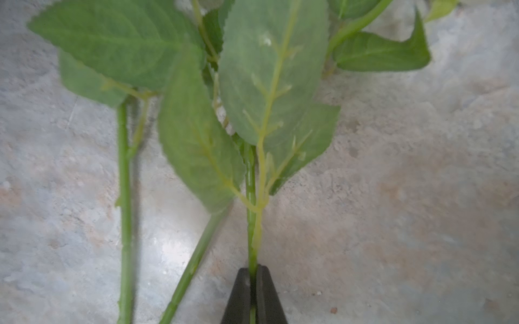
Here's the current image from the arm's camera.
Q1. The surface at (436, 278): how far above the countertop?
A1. Its height is 0.0 cm.

